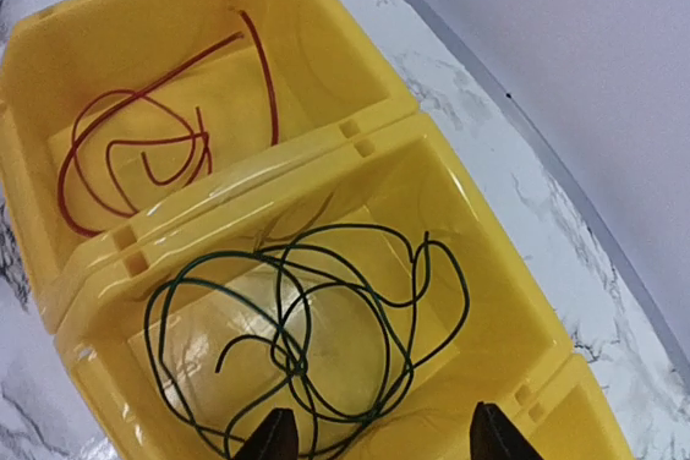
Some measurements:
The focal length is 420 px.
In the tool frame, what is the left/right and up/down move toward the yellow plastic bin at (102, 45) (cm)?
It's 13.5 cm left and 8.9 cm up in the gripper's frame.
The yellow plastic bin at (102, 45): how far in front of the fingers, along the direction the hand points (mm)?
Roughly 120 mm ahead of the tips.
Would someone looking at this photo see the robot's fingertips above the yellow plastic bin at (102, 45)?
No.
